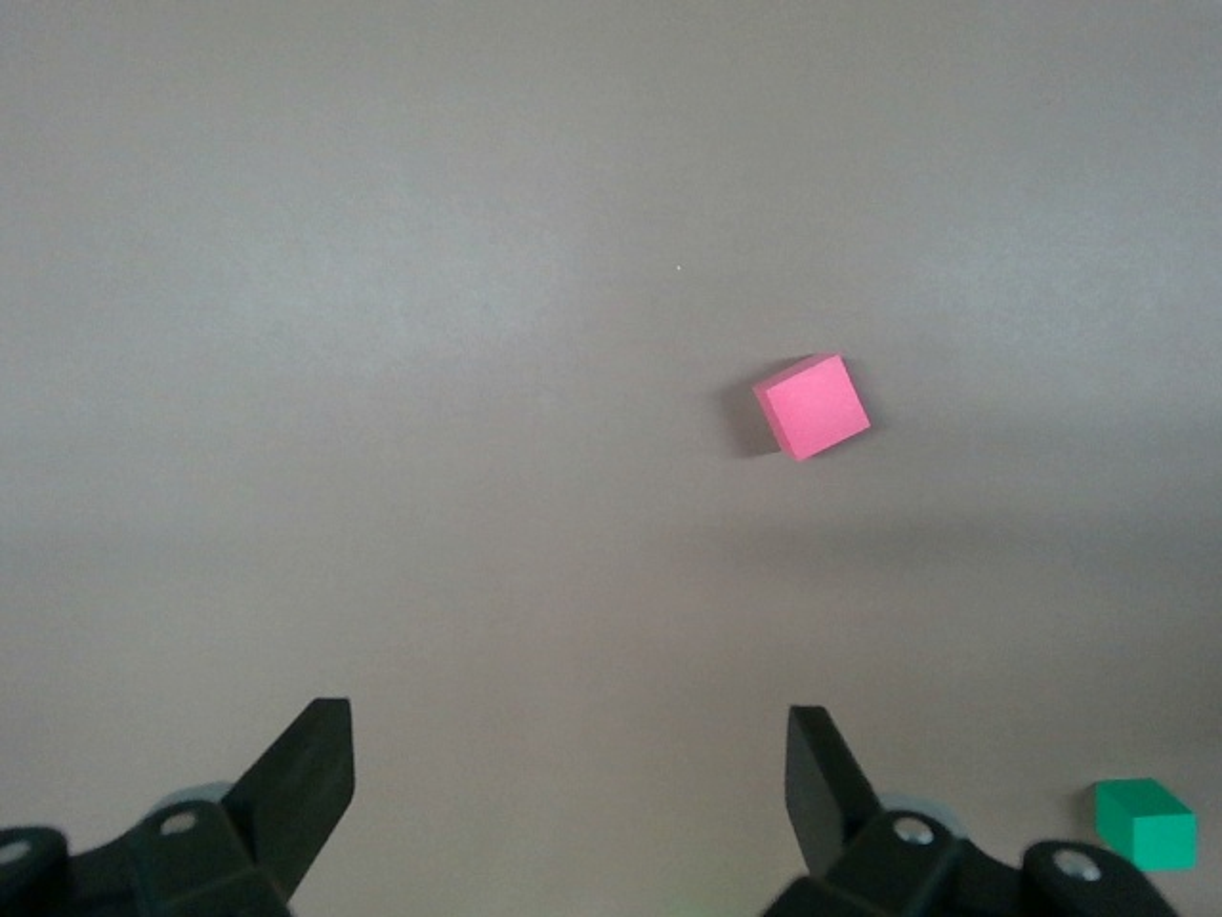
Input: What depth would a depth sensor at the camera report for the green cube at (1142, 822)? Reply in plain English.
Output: From the lens, the green cube at (1142, 822) is about 23.6 in away.
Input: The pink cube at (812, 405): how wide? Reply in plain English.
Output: The width across the pink cube at (812, 405) works out to 2.5 in.
